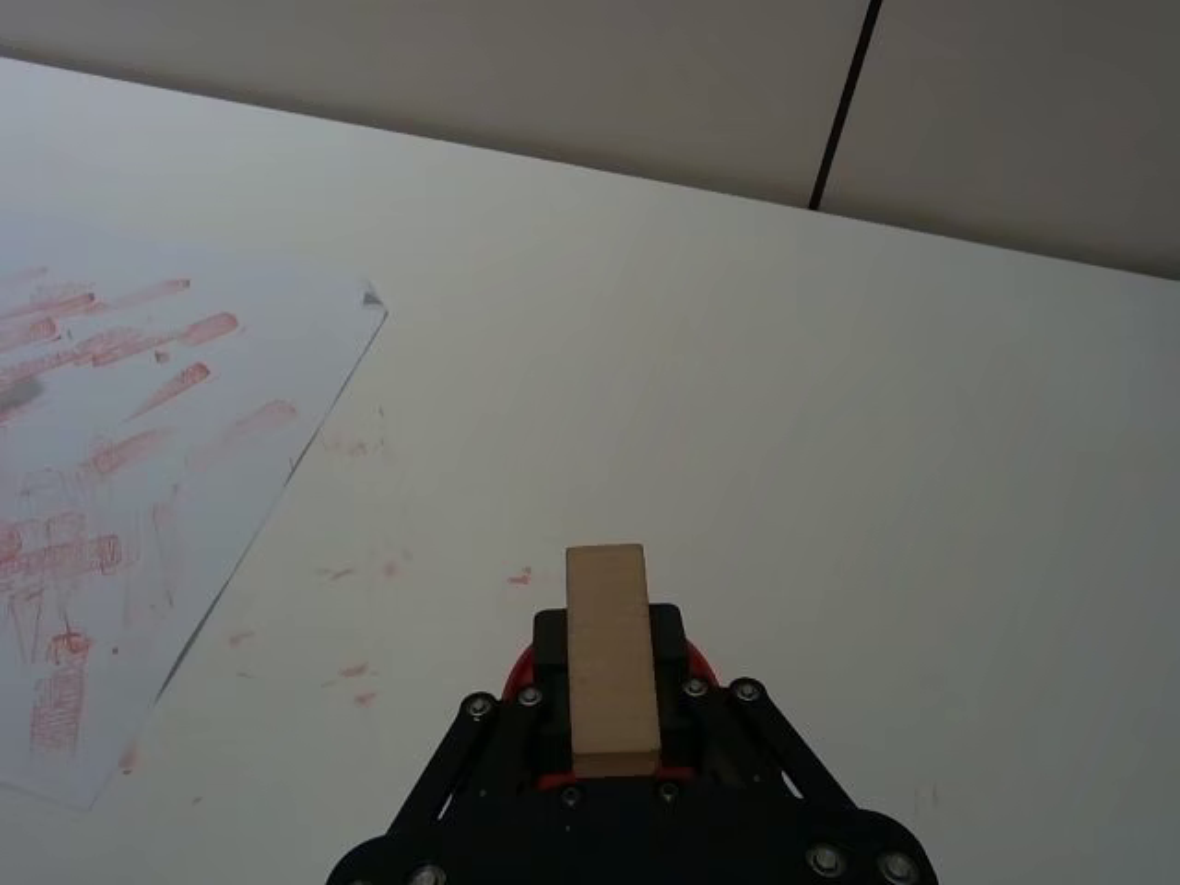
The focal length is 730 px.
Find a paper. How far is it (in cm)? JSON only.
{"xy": [174, 377], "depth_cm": 29.6}
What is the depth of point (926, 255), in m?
0.33
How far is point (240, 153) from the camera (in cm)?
37.7
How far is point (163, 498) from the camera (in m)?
0.26
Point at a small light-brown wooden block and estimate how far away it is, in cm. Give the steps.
Location: (613, 672)
Opposite edges: (567, 663), (650, 659)
Size in pixels = √((650 − 567)² + (663 − 659)²) = 83 px
Real size ≈ 1.7 cm
Distance = focal length × real size ÷ size in pixels = 730 × 1.7 ÷ 83 = 15.0 cm
